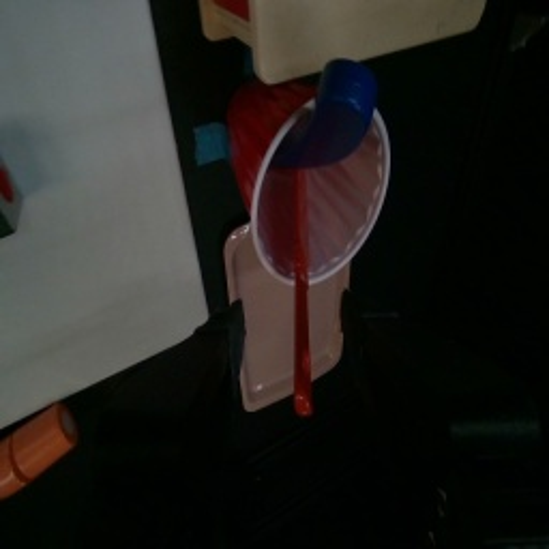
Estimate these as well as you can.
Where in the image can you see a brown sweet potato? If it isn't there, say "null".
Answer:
null
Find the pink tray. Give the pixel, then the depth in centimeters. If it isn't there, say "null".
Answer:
[254, 344], 38.5cm
